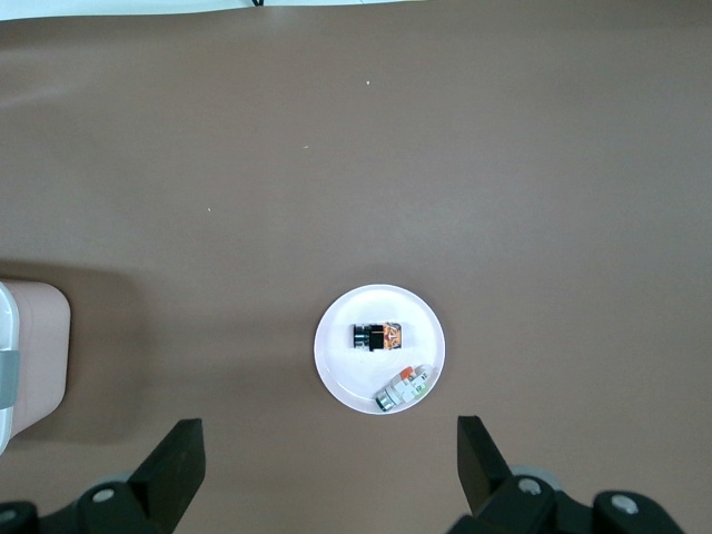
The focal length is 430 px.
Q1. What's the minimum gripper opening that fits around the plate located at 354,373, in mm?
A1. 182 mm.

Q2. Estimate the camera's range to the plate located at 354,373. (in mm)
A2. 617 mm.

